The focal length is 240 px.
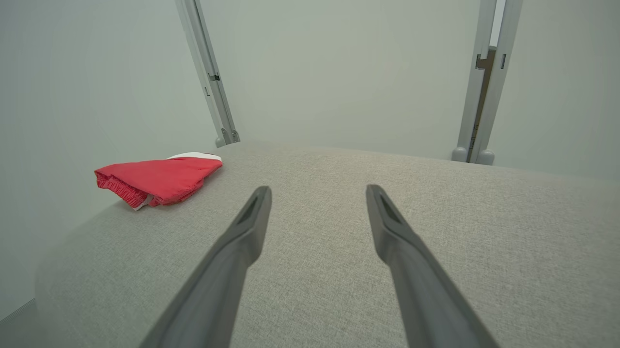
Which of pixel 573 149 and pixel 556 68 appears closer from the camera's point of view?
pixel 556 68

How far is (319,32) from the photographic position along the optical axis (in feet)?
2.58

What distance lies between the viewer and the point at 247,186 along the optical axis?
0.42 m

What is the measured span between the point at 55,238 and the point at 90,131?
0.32 m

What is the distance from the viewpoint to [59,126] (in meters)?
0.63

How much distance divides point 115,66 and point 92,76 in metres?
0.07

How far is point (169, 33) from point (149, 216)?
0.76 meters

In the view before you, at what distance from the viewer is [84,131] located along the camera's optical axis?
0.68 metres

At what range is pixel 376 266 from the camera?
0.25 metres

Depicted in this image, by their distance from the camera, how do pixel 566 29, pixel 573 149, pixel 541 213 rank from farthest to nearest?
pixel 573 149 → pixel 566 29 → pixel 541 213

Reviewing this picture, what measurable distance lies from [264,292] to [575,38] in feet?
2.66

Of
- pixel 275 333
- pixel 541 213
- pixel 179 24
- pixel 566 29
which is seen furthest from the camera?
pixel 179 24

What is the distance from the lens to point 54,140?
2.045ft

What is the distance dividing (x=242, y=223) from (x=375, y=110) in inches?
31.64

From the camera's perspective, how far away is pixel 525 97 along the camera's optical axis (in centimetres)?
60.0

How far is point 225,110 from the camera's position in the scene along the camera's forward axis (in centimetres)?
117.2

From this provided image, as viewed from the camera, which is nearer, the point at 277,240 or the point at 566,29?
the point at 277,240

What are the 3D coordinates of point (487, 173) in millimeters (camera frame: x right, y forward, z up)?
(282, 380, 0)

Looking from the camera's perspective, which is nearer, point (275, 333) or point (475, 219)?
point (275, 333)

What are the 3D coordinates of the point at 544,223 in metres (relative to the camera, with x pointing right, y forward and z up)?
(0.267, 0.265, -0.058)

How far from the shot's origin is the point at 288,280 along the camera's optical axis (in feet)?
0.82

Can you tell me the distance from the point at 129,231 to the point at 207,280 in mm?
404

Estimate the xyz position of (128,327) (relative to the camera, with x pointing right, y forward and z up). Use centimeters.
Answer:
(-19.6, 24.7, -16.6)
